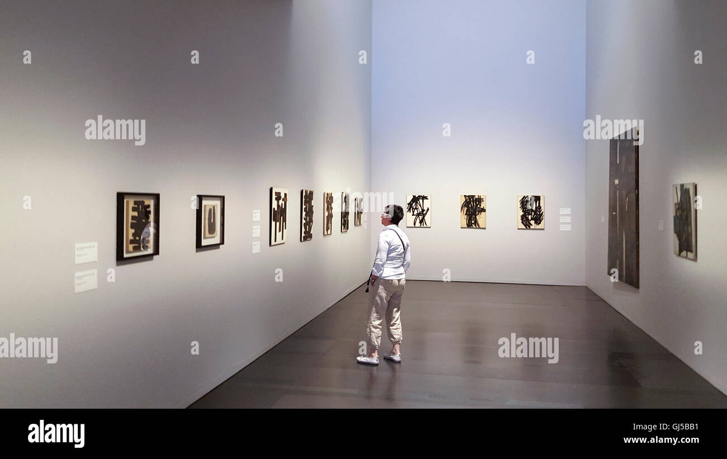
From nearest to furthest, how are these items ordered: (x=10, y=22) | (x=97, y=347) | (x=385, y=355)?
(x=10, y=22) < (x=97, y=347) < (x=385, y=355)

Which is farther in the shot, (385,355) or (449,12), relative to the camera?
(449,12)

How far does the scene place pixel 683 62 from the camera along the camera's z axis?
30.6 feet

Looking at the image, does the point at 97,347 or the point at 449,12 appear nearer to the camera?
the point at 97,347

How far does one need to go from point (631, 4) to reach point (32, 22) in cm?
1318

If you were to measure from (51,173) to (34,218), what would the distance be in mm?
427

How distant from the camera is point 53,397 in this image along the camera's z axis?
181 inches

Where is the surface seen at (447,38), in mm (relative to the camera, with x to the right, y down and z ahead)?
(3106, -7038, 19312)

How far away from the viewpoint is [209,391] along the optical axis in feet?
24.1

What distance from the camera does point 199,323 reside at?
716cm

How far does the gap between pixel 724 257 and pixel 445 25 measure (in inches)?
563

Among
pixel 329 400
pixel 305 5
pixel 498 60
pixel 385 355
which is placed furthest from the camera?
pixel 498 60

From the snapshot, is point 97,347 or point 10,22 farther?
point 97,347

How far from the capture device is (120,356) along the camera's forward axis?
5473 millimetres

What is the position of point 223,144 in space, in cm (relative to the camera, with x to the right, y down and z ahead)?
(-206, -125, 770)

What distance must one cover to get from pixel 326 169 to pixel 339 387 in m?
6.90

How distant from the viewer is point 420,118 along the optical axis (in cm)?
1958

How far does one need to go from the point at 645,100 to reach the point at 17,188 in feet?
39.3

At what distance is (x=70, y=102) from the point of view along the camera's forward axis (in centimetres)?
475

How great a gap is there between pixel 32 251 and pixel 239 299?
421cm

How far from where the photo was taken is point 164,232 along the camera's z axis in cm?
628

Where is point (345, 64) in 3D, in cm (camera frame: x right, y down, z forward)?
(-53, -484, 1531)

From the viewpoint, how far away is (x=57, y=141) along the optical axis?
459 centimetres
